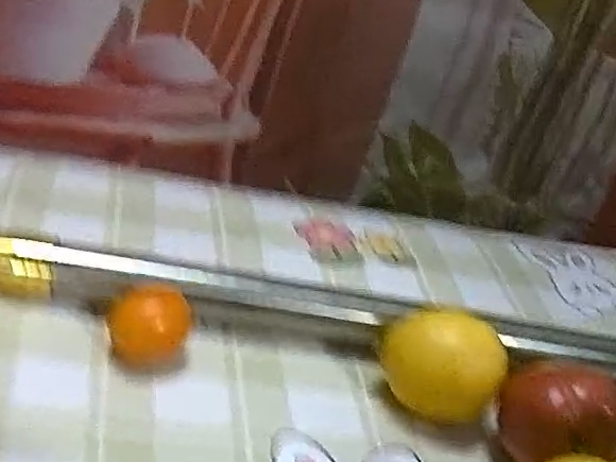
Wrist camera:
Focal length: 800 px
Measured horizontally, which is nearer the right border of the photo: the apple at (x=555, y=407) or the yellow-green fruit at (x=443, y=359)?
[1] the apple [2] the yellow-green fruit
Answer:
1
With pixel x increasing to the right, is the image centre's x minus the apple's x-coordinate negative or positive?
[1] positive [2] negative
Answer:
2
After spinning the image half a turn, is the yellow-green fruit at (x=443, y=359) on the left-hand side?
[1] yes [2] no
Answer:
1
